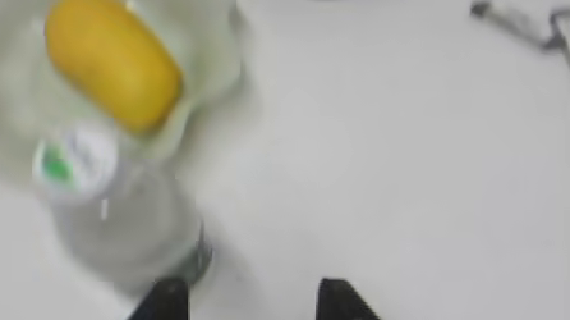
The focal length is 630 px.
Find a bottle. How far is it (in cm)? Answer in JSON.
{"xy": [127, 220], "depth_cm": 24.8}
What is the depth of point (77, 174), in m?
0.215
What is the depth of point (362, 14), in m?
0.446
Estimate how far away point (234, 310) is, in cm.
36.0
